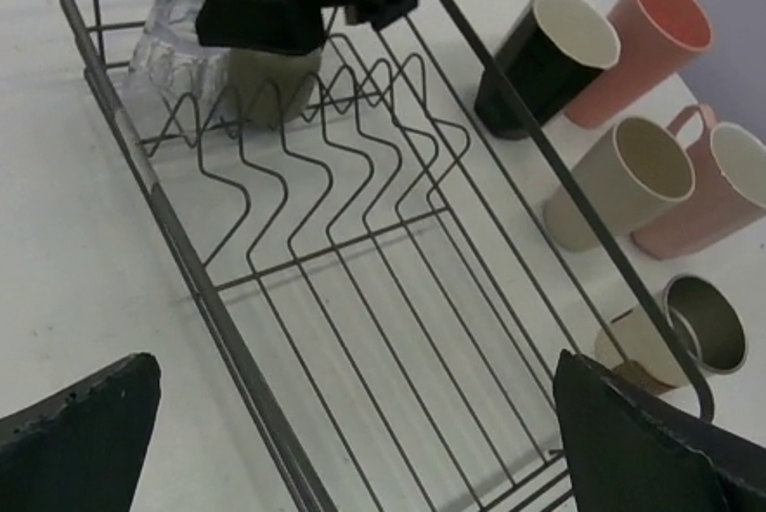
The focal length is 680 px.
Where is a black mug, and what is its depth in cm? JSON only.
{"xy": [562, 44], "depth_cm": 53.1}
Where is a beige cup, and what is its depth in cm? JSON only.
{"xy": [628, 195], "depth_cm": 49.9}
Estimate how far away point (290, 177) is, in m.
0.48
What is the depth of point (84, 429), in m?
0.11
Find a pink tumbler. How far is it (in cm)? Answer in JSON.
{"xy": [647, 21], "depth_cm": 55.5}
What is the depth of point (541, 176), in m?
0.60
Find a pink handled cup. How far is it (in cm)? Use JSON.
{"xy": [740, 181], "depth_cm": 57.2}
